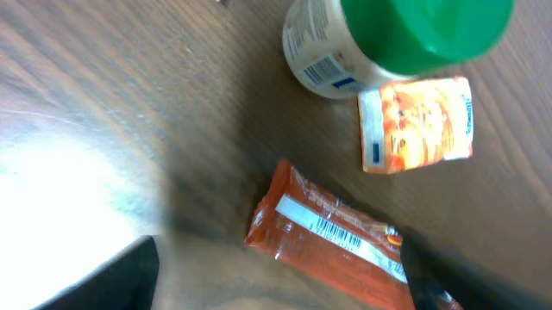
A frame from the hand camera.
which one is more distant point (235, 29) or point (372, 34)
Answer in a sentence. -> Point (235, 29) lies farther out.
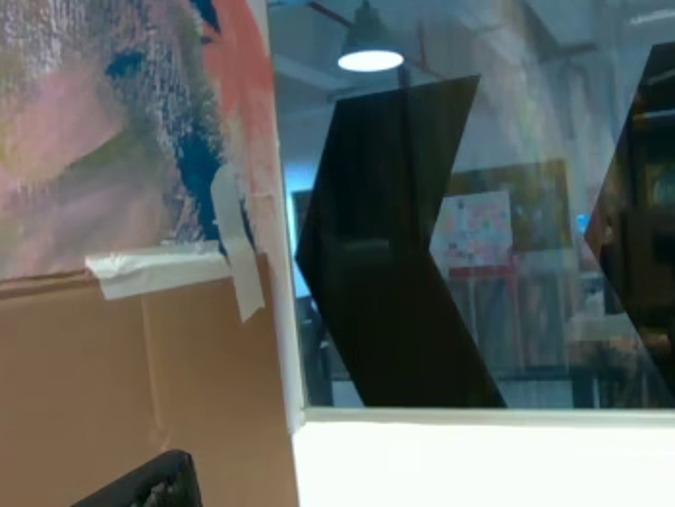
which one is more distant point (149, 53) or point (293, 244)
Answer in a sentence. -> Point (293, 244) lies farther out.
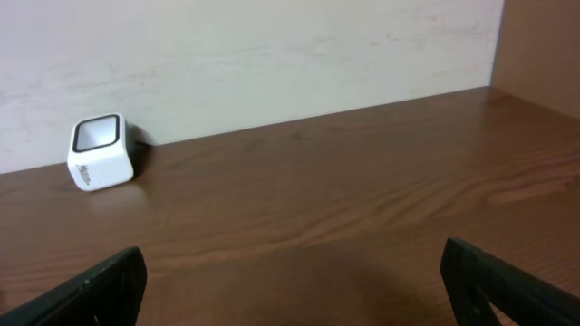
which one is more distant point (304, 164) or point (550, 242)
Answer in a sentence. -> Point (304, 164) lies farther out.
